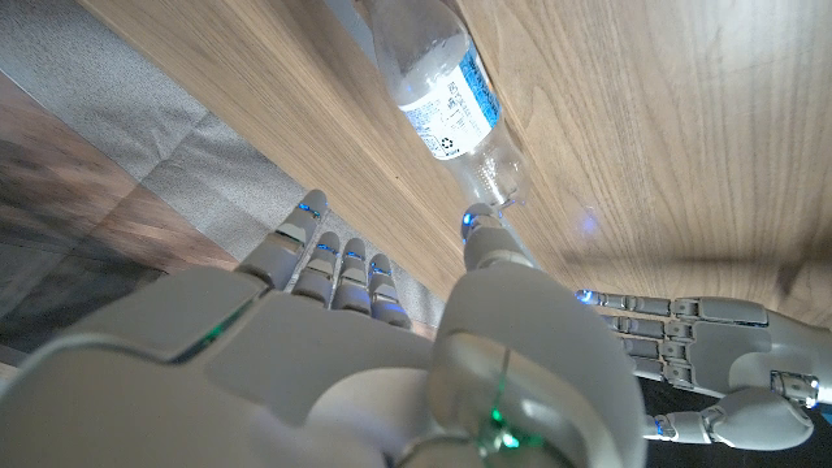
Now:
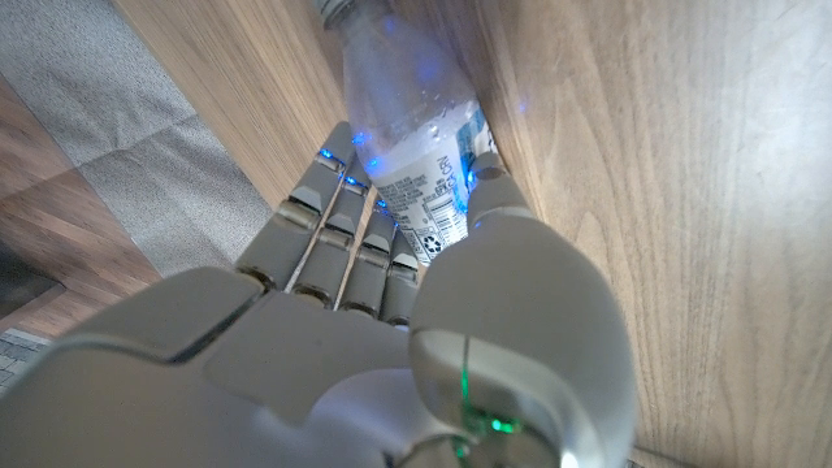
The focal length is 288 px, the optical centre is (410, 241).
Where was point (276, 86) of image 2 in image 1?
[280, 64]
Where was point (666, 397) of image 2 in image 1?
[625, 213]
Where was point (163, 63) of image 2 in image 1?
[173, 75]
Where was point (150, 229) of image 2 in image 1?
[206, 218]
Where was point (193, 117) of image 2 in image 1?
[205, 117]
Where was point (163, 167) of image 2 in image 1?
[198, 165]
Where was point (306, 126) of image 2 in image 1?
[311, 91]
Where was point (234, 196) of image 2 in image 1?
[258, 176]
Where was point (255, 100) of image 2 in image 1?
[263, 82]
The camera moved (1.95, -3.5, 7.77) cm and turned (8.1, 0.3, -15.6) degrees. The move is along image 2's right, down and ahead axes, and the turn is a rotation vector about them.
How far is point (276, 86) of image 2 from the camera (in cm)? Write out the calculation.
Match in image 1: (280, 64)
Lens distortion: small, but non-square pixels can throw off triangulation
Estimated depth: about 23.3 cm
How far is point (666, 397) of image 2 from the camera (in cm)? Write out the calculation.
Match in image 1: (625, 213)
Lens distortion: small, but non-square pixels can throw off triangulation
Estimated depth: about 22.5 cm
